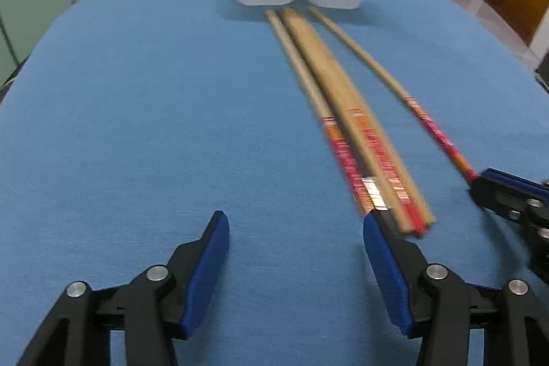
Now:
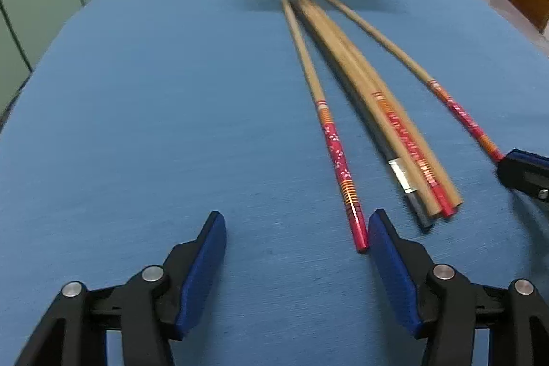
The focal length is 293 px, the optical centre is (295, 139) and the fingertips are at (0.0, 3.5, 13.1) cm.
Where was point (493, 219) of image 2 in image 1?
[464, 239]
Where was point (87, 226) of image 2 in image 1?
[80, 226]
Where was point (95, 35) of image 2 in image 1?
[84, 36]
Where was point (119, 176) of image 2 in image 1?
[110, 178]
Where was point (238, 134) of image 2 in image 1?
[226, 142]
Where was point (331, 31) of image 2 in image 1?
[315, 44]
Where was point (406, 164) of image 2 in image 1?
[381, 182]
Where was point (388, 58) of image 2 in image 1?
[367, 74]
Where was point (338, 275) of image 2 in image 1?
[327, 282]
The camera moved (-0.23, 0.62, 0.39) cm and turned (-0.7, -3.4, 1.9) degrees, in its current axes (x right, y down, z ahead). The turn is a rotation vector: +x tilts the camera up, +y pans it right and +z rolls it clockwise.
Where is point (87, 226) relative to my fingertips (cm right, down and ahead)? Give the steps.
Match in image 1: (80, 226)
Lens distortion: too large to triangulate
Estimated depth ≈ 11.5 cm
Right of the camera ≈ -10.4 cm
Down from the camera ≈ 4.4 cm
From the fingertips = (right, down, depth) − fingertips = (-10.4, 4.4, 11.5) − (0.0, 3.5, 13.1) = (-10.4, 0.9, -1.6) cm
Between the fingers? no
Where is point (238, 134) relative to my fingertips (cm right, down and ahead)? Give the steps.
Match in image 1: (226, 142)
Lens distortion: small
Without the rotation = (226, 142) rotated by (0.7, 3.4, -1.9) degrees = (244, 140)
Disparity in x = 244 − 238 = 6 px, too small to triangulate
Estimated depth ≈ 15.7 cm
Right of the camera = (x − centre x) × depth ÷ focal length = (238 − 295) × 15.7 ÷ 293 = -3.1 cm
Down from the camera = (y − centre y) × depth ÷ focal length = (134 − 139) × 15.7 ÷ 293 = -0.3 cm
From the fingertips = (right, down, depth) − fingertips = (-3.1, -0.3, 15.7) − (0.0, 3.5, 13.1) = (-3.1, -3.8, 2.6) cm
Between the fingers? no
